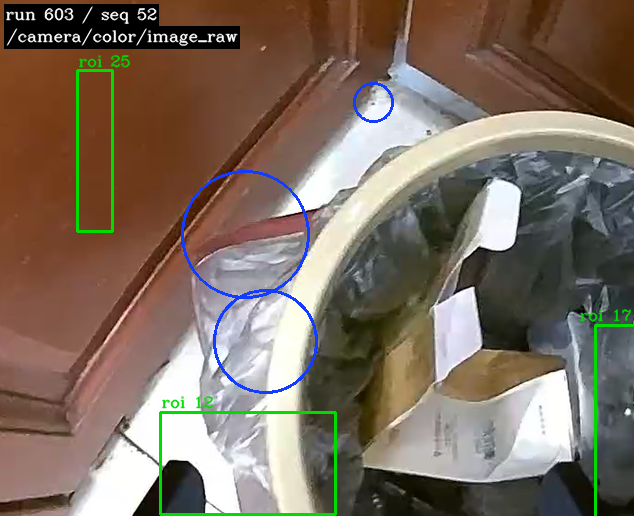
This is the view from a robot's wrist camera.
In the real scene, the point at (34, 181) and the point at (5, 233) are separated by 2.2 centimeters, point to point.
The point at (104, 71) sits 19.7 centimeters from the camera.
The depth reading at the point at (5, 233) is 19.6 centimeters.
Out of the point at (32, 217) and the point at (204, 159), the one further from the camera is the point at (204, 159).
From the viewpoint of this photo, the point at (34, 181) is 19.7 centimeters away.
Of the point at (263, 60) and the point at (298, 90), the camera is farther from the point at (298, 90).
